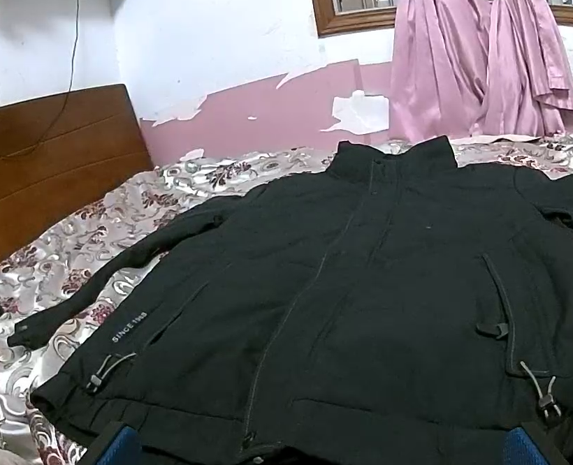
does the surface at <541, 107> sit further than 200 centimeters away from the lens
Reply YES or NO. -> NO
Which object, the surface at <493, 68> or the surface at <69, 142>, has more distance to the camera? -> The surface at <69, 142>
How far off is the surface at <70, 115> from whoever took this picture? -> Roughly 141 centimeters
